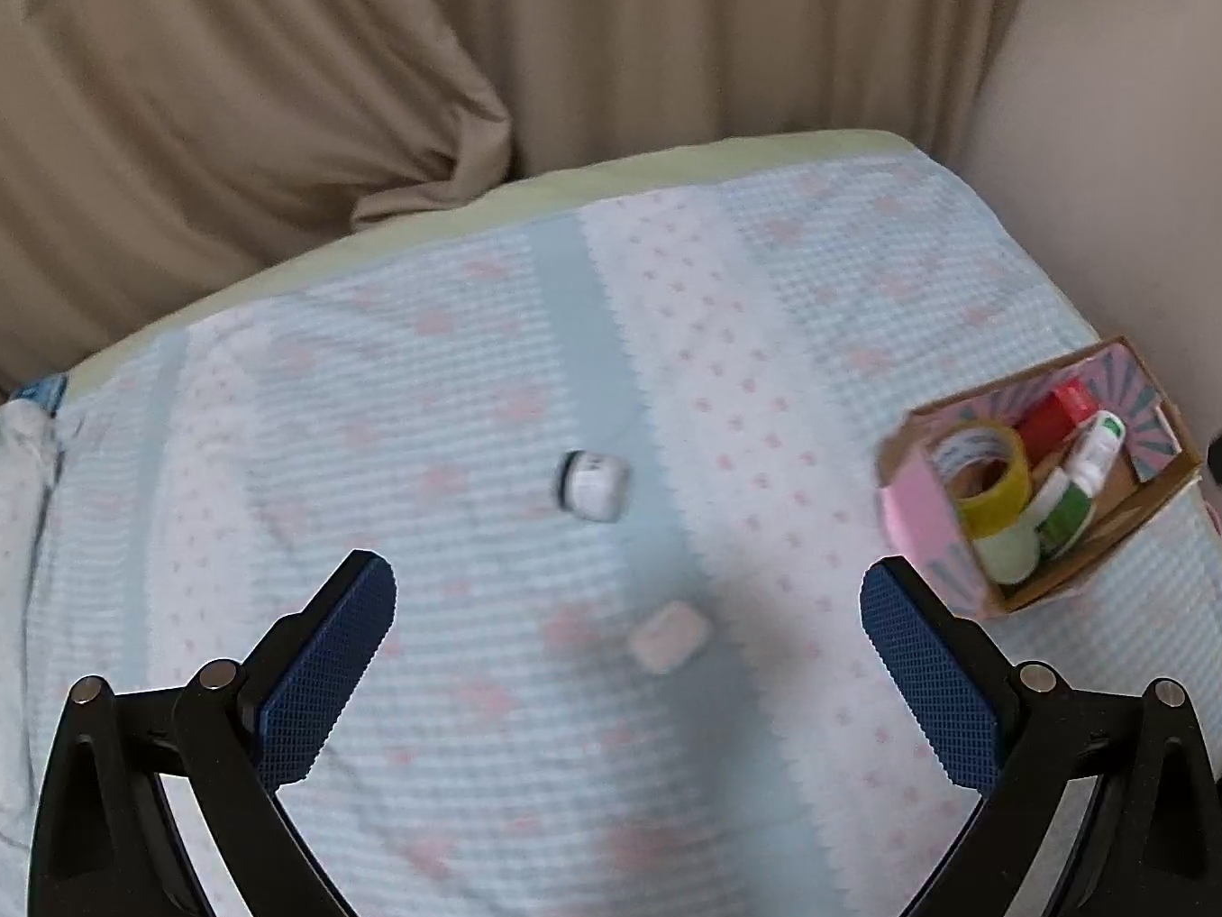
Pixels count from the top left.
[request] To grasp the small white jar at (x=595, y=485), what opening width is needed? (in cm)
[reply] 5.7 centimetres
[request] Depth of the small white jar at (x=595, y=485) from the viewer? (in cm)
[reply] 43.6 centimetres
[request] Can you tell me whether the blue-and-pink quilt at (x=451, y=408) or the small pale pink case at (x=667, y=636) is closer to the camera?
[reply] The small pale pink case
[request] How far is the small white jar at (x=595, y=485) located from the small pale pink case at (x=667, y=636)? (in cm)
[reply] 13.2 centimetres
